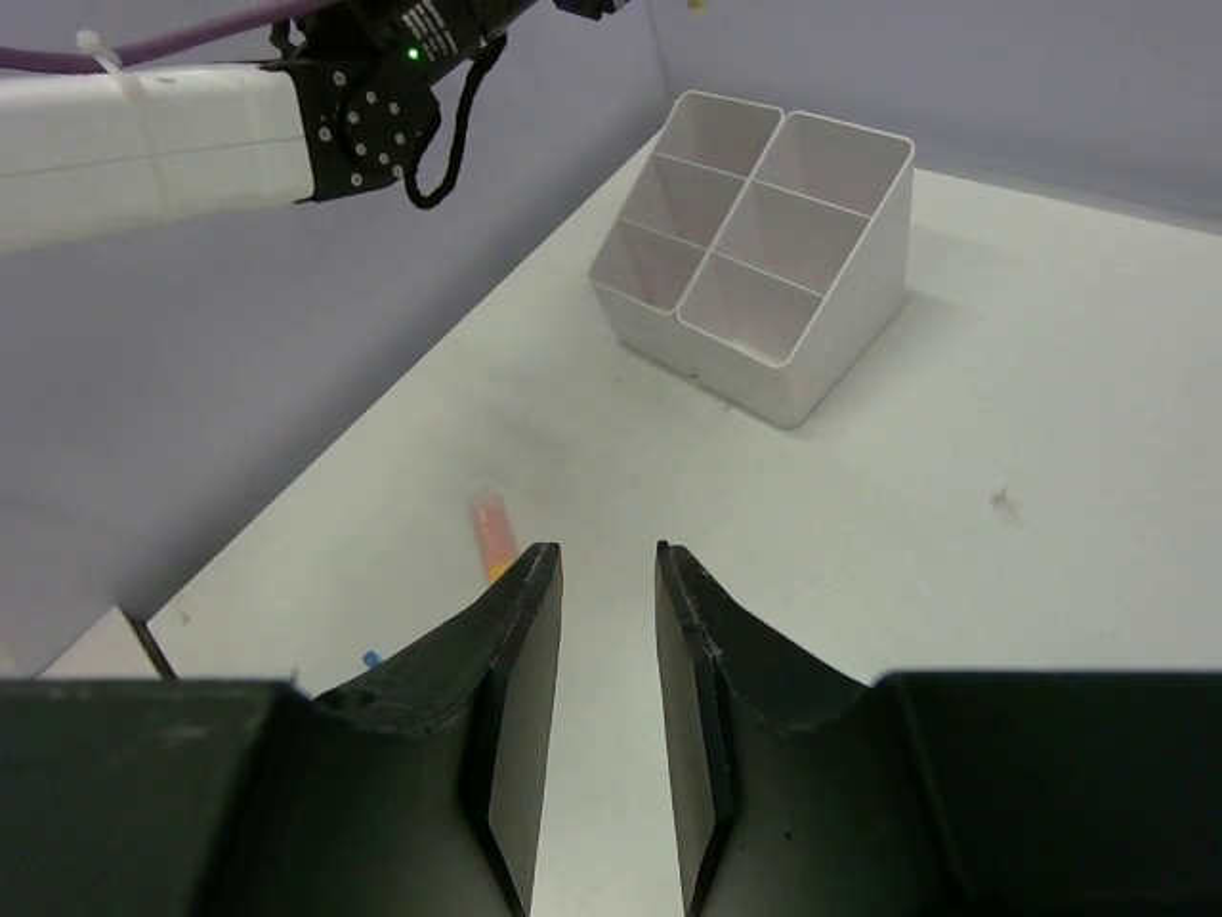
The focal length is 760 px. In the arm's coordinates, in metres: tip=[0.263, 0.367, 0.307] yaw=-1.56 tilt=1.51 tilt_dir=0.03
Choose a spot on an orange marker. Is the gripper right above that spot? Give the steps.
Orange marker: pixel (489, 516)
Where the gripper would land: (792, 845)
Error right in the image ≈ -0.189 m
Error up in the image ≈ 0.229 m
Image right, in the arm's axes = (cos(yaw), sin(yaw)) = (cos(-1.56), sin(-1.56)) = (0.011, -1.000)
Image up, in the arm's axes = (-sin(yaw), cos(yaw)) = (1.000, 0.011)
Move = error right × image right + error up × image up = -0.189 × (0.011, -1.000) + 0.229 × (1.000, 0.011) = (0.227, 0.192) m
Target = tip + move = (0.263, 0.367) + (0.227, 0.192) = (0.490, 0.559) m
Distance to move = √(0.227² + 0.192²) = 0.297 m
Lined up (within 0.02 m)? 0.297 ≥ 0.02, so no
